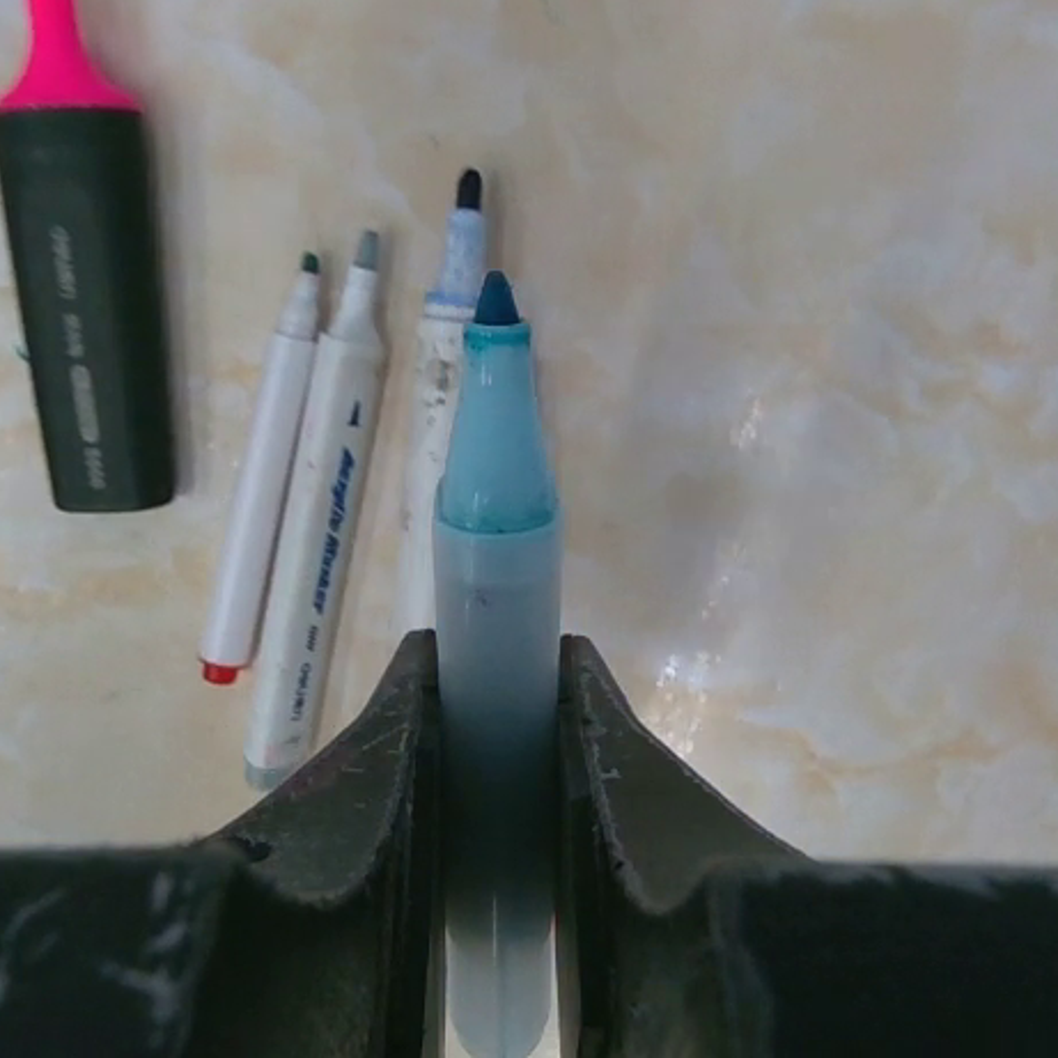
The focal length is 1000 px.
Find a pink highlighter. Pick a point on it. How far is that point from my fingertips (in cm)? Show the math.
Where the fingertips would meet: pixel (511, 651), depth ≈ 14.9 cm
Pink highlighter: pixel (67, 122), depth ≈ 17.2 cm
Forward = object depth - fingertip depth = 17.2 - 14.9 = 2.3 cm
Right of the fingertips ≈ -7.8 cm
Down from the fingertips ≈ -8.9 cm
Straight-line distance = √(forward² + right² + down²) = √(2.3² + (-7.8)² + (-8.9)²) = 12.1 cm
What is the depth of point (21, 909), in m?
0.033
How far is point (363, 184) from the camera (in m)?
0.186
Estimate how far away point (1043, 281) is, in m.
0.181
